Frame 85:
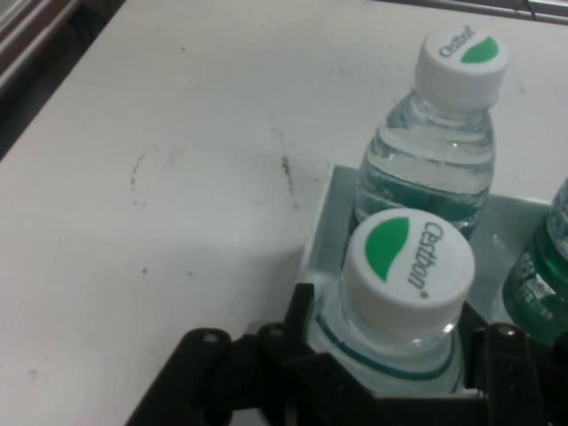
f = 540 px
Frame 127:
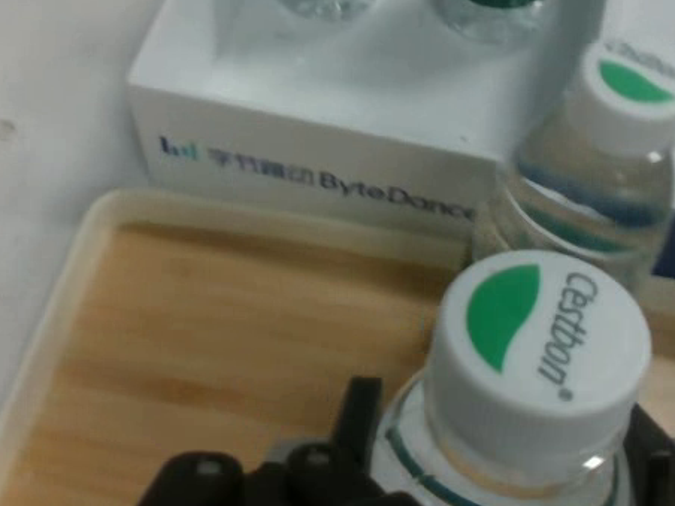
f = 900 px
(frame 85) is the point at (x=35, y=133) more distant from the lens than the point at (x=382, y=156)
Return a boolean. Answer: True
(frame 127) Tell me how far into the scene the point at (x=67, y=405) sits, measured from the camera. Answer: Approx. 39.2 centimeters.
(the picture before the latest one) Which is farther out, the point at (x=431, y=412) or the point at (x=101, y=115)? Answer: The point at (x=101, y=115).
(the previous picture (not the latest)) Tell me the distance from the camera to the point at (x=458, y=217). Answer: Approx. 23.7 centimeters.
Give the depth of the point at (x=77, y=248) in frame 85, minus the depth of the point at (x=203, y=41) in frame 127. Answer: -9.2 centimeters.
